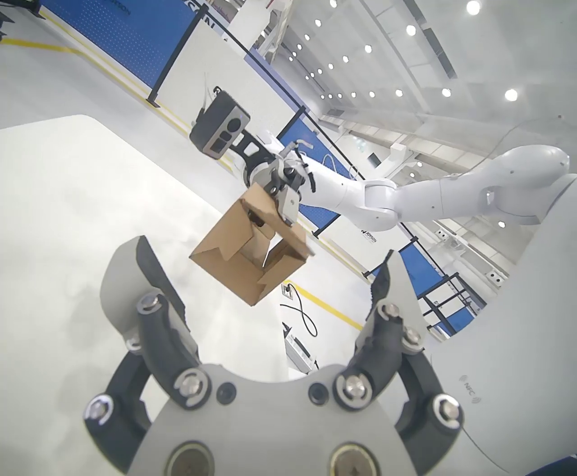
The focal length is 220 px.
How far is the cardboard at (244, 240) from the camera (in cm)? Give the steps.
Physical size ≈ 7.9 cm
Endpoints: (221, 218), (284, 280)
Size in pixels = √((284 − 221)² + (280 − 218)²) = 88 px
Depth = focal length × physical size / size in pixels = 220 × 7.9 / 88 = 19.8 cm
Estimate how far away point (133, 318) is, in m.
0.078
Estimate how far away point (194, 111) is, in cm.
259.4
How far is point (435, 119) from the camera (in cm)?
482.4
